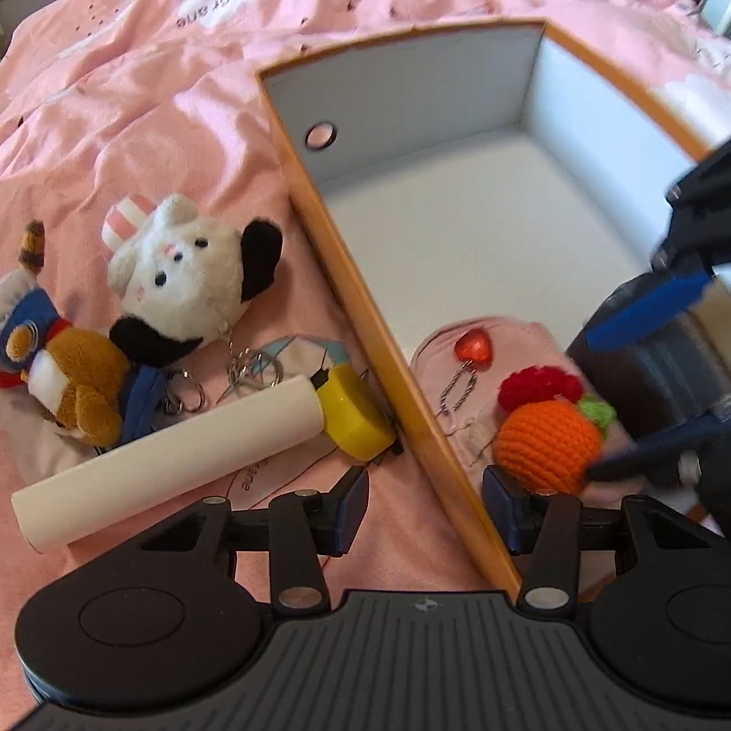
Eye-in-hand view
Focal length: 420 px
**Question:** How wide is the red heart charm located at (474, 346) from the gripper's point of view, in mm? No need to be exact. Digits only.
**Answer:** 19

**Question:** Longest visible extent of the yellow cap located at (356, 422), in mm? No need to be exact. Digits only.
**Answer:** 48

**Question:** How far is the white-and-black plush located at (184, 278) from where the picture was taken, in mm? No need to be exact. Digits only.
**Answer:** 175

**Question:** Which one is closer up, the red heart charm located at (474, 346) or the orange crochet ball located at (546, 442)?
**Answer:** orange crochet ball

